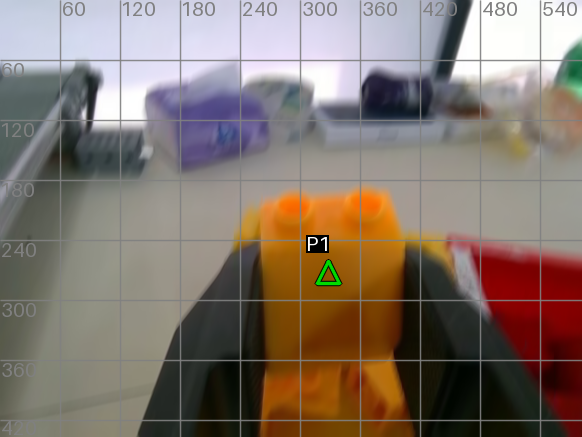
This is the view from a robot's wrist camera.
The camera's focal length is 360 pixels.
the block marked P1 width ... 0.031 m
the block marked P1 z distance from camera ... 0.078 m
